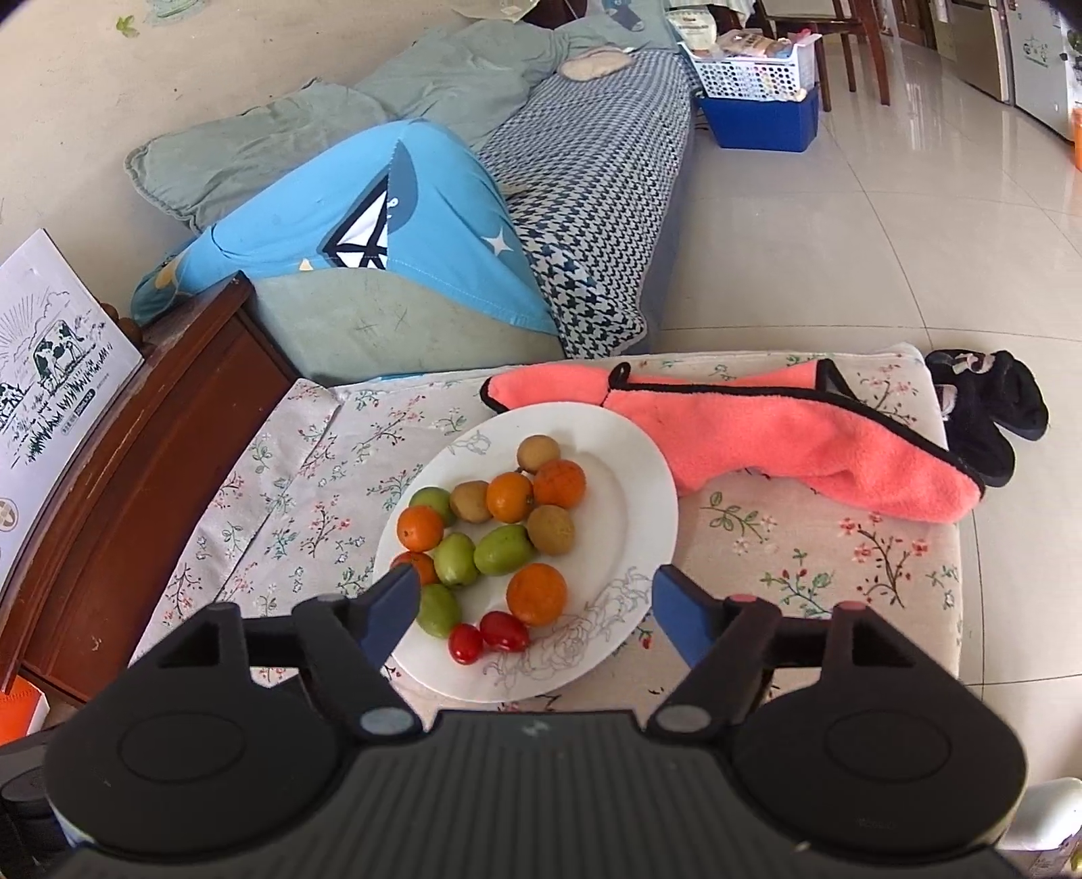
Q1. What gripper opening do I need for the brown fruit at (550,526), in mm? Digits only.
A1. 27

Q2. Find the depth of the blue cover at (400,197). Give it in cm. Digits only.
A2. 34.3

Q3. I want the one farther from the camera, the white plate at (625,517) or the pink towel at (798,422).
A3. white plate

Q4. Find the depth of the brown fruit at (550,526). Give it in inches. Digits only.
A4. 10.9

